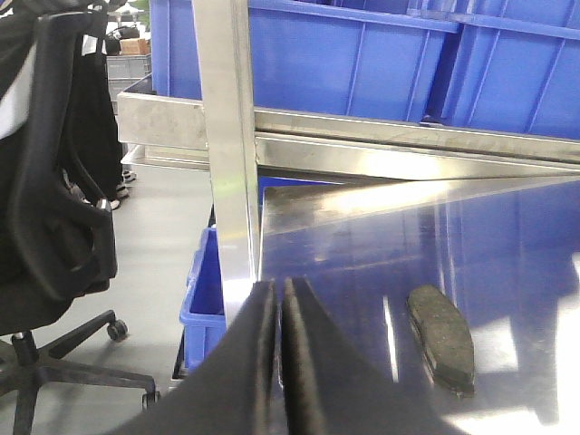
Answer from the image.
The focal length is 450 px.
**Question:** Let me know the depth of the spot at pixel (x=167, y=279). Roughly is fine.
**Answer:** roughly 177 centimeters

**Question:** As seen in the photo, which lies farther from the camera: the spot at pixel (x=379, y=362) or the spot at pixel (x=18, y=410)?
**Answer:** the spot at pixel (x=18, y=410)

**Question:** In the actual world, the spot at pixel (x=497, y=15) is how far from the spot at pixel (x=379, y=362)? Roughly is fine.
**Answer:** roughly 53 centimeters

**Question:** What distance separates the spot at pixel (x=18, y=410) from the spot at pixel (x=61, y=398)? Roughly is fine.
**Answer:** roughly 20 centimeters

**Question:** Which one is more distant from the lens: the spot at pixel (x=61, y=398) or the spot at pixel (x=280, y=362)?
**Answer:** the spot at pixel (x=61, y=398)

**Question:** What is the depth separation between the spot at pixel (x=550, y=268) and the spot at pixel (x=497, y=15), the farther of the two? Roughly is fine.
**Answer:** roughly 21 centimeters

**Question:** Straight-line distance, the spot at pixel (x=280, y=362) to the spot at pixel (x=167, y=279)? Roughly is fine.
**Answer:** roughly 175 centimeters

